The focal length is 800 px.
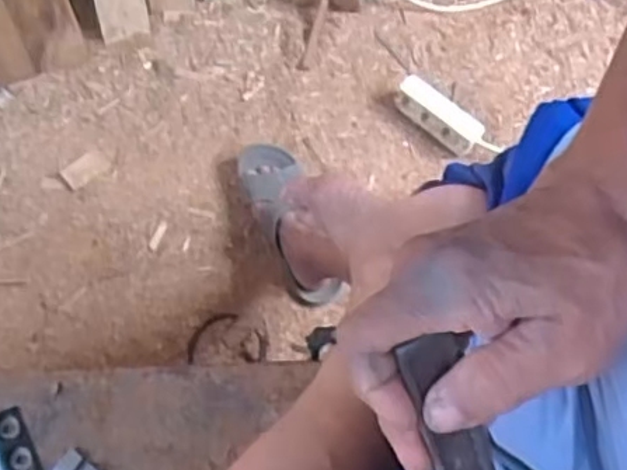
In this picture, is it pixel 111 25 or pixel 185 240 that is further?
pixel 111 25

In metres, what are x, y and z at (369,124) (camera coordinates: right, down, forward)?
(0.096, -0.193, 1.396)

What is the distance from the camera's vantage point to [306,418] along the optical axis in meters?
0.53

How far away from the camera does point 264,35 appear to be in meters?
1.47

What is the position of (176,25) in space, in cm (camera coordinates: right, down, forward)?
(-25.5, -38.8, 145.4)

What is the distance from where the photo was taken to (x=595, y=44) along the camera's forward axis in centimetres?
145.8

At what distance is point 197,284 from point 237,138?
0.864 feet

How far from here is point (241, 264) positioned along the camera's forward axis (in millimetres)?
1300

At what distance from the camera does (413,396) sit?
33.8 centimetres

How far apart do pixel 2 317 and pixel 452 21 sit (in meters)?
0.94

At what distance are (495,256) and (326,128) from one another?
1089mm

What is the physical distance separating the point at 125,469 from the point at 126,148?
0.88 metres

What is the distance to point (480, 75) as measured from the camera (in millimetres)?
1417

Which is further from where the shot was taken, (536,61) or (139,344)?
(536,61)

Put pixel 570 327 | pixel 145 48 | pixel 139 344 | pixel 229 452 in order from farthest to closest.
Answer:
1. pixel 145 48
2. pixel 139 344
3. pixel 229 452
4. pixel 570 327

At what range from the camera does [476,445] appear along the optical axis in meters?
0.36

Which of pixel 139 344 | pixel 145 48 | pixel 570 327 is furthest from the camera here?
pixel 145 48

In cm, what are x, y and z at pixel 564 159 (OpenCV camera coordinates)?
(10.9, -3.4, 36.0)

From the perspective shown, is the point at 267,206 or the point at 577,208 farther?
the point at 267,206

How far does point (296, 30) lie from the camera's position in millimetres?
1468

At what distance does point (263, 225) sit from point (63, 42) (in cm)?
51.6

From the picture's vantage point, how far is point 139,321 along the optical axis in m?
1.28

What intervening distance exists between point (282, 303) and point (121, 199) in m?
0.33
